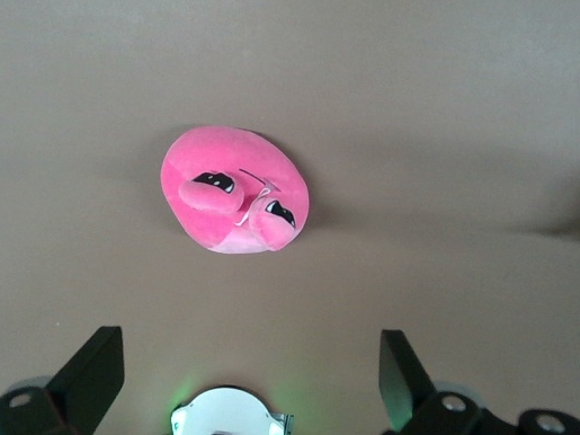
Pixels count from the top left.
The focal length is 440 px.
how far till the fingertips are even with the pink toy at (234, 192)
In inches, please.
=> Close to 10.5in.
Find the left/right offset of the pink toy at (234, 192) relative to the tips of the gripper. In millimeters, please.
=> I'd say 33mm left.
